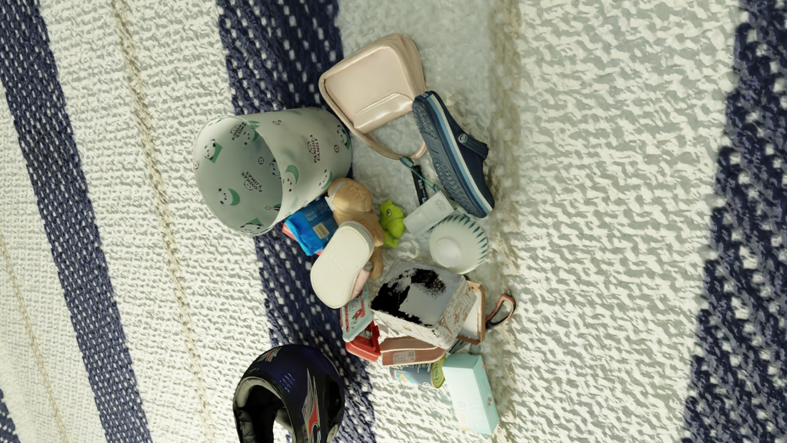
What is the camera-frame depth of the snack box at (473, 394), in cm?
120.5
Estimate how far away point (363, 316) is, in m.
1.16
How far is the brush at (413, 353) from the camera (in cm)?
118.8
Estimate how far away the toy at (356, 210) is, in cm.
116.9
